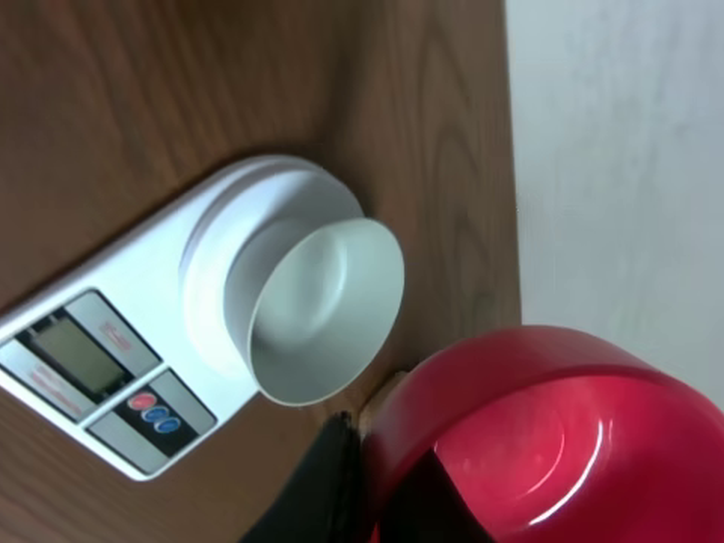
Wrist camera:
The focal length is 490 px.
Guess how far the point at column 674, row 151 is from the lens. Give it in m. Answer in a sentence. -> The distance between the camera and the point at column 674, row 151 comes out to 0.409 meters.
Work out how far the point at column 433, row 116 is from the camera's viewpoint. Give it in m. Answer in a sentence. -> The estimated depth of the point at column 433, row 116 from the camera is 0.418 meters.
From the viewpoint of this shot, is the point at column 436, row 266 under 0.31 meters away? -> Nope
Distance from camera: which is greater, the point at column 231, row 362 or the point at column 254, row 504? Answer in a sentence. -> When the point at column 231, row 362 and the point at column 254, row 504 are compared by camera distance, the farther is the point at column 254, row 504.
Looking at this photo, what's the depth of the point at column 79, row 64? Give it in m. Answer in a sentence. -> From the viewpoint of this photo, the point at column 79, row 64 is 0.226 meters away.
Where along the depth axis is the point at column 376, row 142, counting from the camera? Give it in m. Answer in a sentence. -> The distance from the camera to the point at column 376, row 142 is 0.381 meters.
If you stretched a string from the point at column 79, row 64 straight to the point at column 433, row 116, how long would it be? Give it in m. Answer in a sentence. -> The distance separating the point at column 79, row 64 and the point at column 433, row 116 is roughly 0.273 meters.
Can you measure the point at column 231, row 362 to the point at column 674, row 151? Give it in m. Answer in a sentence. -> The actual distance between the point at column 231, row 362 and the point at column 674, row 151 is close to 0.397 meters.
